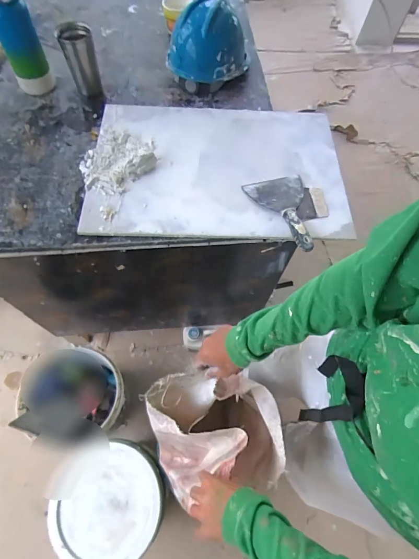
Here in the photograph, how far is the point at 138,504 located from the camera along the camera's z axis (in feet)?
2.81

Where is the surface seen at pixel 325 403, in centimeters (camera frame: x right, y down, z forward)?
(21.8, 23.2, 59.7)

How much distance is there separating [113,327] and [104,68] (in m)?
0.81

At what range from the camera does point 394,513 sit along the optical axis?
0.43 meters

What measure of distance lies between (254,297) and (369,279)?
0.62 metres

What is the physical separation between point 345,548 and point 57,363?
1.18m

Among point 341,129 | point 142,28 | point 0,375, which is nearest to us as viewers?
point 142,28

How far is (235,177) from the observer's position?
756mm

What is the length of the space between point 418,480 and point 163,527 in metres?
1.07

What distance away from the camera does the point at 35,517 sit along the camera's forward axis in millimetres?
1097

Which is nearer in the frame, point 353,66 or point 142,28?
point 142,28

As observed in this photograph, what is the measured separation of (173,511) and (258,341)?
95.6 cm

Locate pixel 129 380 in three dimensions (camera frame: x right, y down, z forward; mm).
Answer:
(-328, 413, 1302)

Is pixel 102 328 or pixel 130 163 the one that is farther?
pixel 102 328

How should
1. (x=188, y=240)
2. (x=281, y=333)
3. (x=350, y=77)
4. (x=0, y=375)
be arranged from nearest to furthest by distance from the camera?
1. (x=281, y=333)
2. (x=188, y=240)
3. (x=0, y=375)
4. (x=350, y=77)

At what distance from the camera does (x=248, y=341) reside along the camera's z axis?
0.50 metres

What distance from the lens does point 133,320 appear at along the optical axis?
1.09m

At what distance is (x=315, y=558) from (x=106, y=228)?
0.63 meters

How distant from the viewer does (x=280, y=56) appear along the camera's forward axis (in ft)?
7.60

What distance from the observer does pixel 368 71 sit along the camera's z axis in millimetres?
2263

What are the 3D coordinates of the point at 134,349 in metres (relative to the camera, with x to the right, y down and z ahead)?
(-0.319, 0.299, 1.354)

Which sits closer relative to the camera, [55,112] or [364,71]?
[55,112]

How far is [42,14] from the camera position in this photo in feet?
3.39
